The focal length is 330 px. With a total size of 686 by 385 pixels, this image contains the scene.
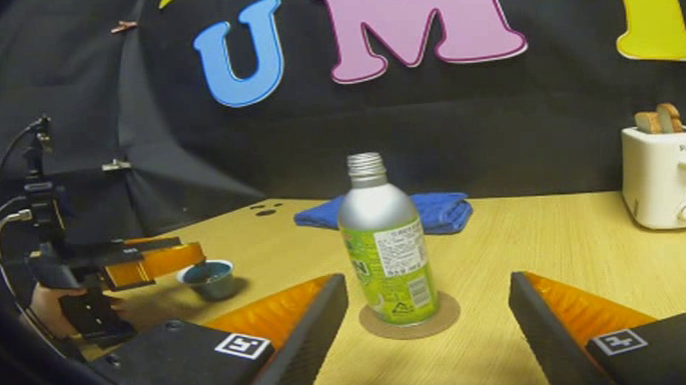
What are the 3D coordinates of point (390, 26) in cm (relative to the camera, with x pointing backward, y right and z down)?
(-51.2, 7.1, -34.9)

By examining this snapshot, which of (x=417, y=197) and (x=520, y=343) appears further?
(x=417, y=197)

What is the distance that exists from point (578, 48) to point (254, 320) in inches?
22.70

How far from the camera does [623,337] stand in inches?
2.20

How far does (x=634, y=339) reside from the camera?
0.173 ft

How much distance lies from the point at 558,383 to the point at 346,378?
0.627ft

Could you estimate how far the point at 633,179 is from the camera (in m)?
0.31

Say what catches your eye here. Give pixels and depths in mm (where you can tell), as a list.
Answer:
- bottle (388, 253): 242 mm
- white toaster (672, 175): 211 mm
- teacup (210, 278)

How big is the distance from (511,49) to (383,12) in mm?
254

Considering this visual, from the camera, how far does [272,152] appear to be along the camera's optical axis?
2.308ft

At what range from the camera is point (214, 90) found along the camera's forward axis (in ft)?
2.15

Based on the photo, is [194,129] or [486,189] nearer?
[486,189]

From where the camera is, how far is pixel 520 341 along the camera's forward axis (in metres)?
0.20

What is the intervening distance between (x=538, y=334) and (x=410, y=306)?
0.575 feet

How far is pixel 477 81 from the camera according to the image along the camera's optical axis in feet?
1.60

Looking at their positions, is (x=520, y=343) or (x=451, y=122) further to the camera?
(x=451, y=122)

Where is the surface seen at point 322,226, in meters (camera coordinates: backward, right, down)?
(-0.630, -0.042, 0.077)

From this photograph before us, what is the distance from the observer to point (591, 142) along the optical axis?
0.42 metres
